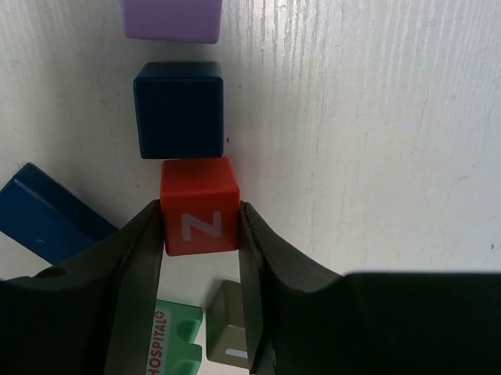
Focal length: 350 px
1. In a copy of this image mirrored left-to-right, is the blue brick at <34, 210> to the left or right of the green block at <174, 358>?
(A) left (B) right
B
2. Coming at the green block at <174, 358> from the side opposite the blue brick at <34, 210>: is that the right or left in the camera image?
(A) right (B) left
A
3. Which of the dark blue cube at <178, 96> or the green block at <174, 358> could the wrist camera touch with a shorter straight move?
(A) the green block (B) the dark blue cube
B
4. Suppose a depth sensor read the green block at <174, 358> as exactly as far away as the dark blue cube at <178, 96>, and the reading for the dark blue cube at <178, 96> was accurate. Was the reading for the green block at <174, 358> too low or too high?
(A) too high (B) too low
B
